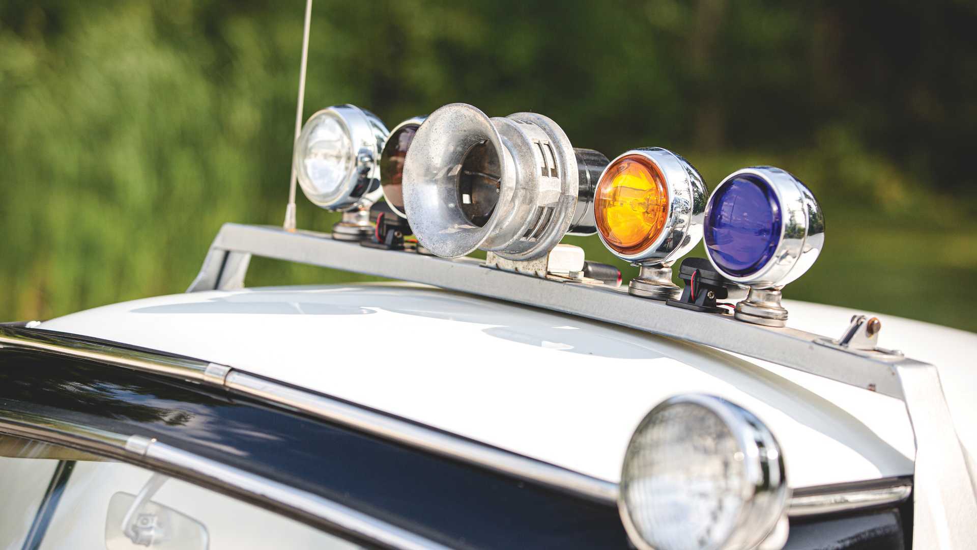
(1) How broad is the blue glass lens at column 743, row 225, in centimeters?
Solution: Approximately 10.6 centimeters.
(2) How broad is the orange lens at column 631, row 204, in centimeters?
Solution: Approximately 11.0 centimeters.
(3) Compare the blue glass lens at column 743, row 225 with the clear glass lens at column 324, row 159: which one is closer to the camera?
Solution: Pretty sure it's the blue glass lens.
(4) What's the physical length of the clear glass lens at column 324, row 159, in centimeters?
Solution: I'd guess 12.4 centimeters.
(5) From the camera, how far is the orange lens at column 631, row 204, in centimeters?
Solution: Close to 155.2 centimeters.
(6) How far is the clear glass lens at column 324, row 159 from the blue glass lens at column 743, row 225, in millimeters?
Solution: Best guess: 655 millimeters.
